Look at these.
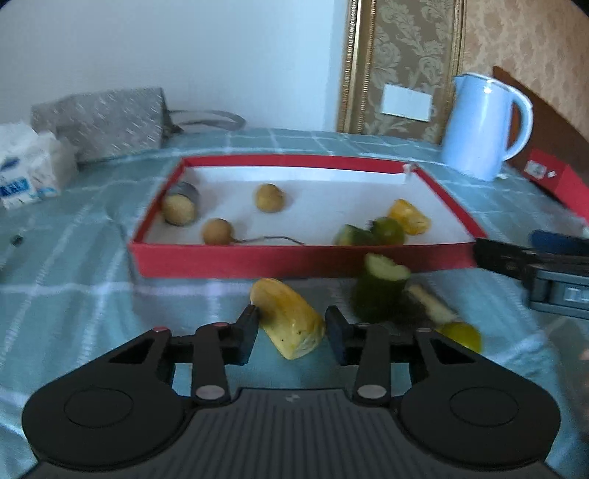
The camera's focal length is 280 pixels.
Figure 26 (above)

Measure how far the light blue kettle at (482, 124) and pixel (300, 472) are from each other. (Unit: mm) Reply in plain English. Approximately 648 millimeters.
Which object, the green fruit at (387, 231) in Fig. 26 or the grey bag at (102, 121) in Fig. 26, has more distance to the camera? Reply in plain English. That's the grey bag.
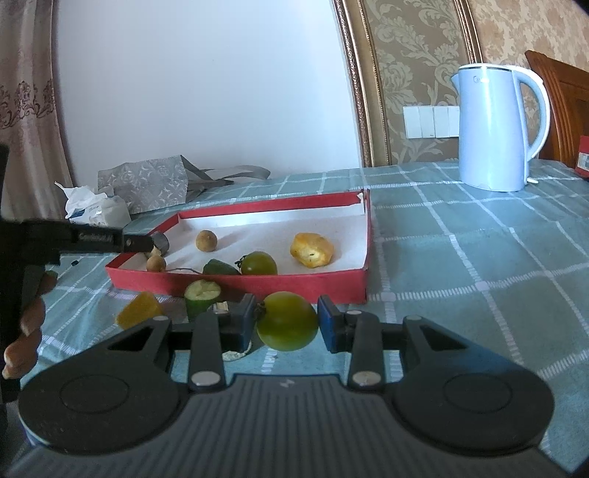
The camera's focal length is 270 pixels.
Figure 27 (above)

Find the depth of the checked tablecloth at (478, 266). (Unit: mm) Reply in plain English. About 226 millimeters from the camera.
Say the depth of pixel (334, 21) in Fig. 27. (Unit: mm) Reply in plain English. Somewhere near 630 millimeters.
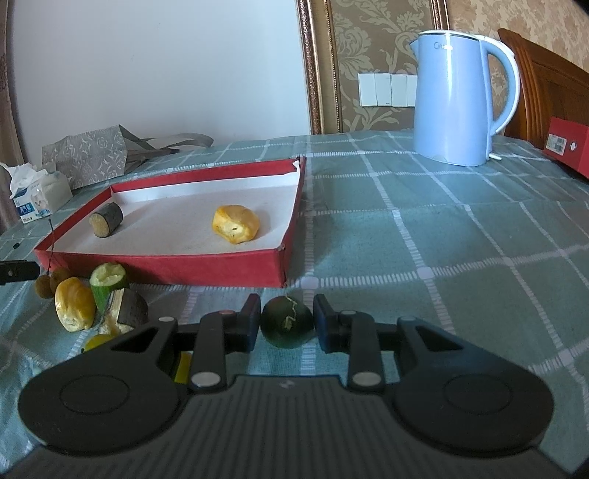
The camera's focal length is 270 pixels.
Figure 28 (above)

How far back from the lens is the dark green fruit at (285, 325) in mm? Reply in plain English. It's 116 millimeters away.
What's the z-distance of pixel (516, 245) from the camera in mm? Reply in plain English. 199 millimeters.
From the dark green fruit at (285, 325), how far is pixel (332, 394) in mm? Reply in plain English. It comes to 66 millimeters.
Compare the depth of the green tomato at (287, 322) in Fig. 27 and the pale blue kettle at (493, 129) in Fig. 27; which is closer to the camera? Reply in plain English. Looks like the green tomato.
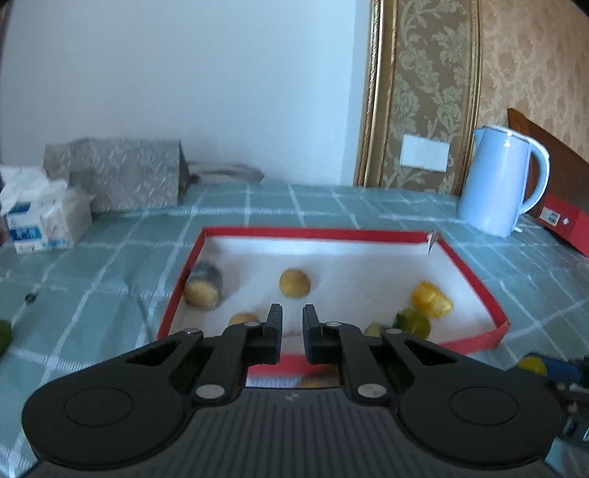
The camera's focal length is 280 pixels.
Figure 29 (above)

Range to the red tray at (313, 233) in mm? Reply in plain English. Approximately 347 millimeters.
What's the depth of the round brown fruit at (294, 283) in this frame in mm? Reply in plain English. I'd say 264 millimeters.
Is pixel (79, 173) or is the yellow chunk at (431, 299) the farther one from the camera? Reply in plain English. Pixel (79, 173), I'd say.
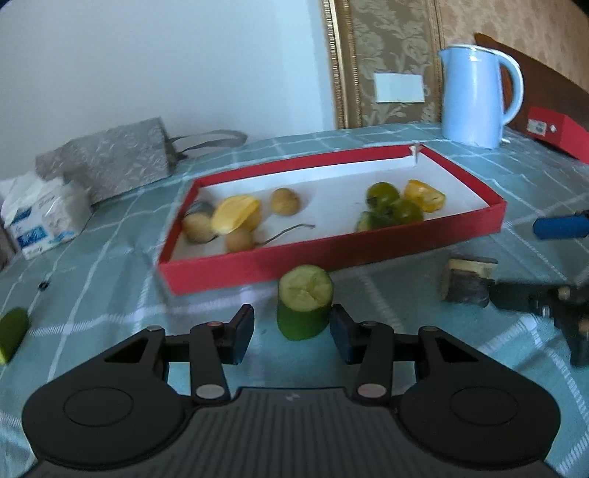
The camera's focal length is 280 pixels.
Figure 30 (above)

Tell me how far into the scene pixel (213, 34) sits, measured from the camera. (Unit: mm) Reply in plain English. 568 millimeters from the camera.
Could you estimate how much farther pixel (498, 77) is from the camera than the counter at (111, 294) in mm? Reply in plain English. Pixel (498, 77) sits 173 millimeters further back.
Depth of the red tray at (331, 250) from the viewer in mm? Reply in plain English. Depth: 196 millimeters.
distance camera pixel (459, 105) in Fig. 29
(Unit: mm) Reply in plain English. 646 millimeters or so.
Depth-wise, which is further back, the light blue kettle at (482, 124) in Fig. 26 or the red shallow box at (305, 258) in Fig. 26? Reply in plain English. The light blue kettle lies farther out.
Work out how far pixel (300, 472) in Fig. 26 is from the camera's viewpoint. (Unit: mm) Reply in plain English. Looks like 37 millimeters.
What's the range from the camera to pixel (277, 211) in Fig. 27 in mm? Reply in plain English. Approximately 409 millimeters.
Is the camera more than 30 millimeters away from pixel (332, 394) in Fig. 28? Yes
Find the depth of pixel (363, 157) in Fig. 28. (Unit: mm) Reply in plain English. 432 millimeters or so.
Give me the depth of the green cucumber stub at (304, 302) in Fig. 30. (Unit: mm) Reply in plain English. Around 141 millimeters.
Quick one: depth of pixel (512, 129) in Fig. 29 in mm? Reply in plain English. Its depth is about 722 millimeters.
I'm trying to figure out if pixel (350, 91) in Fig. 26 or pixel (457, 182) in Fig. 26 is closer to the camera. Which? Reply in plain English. The closer one is pixel (457, 182) in Fig. 26.
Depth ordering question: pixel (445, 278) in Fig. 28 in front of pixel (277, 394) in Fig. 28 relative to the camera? No
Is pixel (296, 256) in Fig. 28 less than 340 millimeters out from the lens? Yes
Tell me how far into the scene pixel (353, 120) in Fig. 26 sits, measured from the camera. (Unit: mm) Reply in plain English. 685 millimeters or so.
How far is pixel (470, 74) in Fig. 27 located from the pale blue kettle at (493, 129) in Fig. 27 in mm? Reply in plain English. Close to 106 millimeters.
